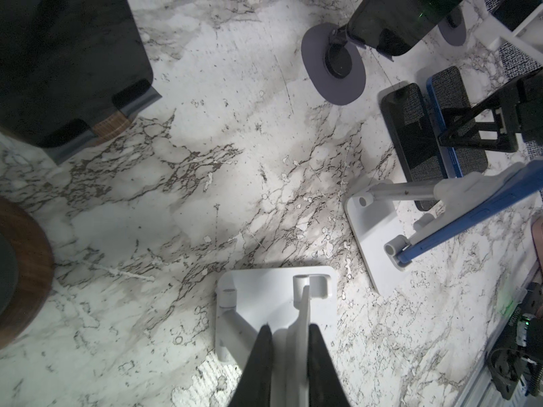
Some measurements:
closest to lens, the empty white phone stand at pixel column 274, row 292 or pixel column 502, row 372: the empty white phone stand at pixel column 274, row 292
